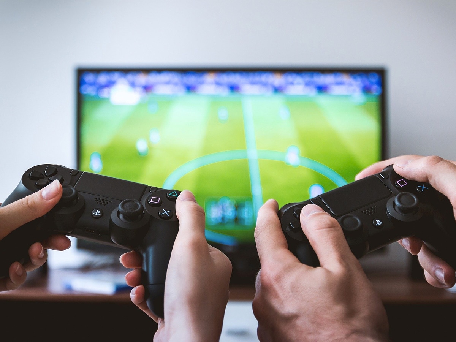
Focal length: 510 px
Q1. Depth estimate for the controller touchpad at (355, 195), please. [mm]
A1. 395 mm

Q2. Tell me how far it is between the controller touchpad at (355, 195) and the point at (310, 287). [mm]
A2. 97 mm

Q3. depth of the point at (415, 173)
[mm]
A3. 396 mm

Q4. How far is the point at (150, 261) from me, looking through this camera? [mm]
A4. 364 mm

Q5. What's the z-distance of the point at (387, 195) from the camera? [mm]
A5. 395 mm

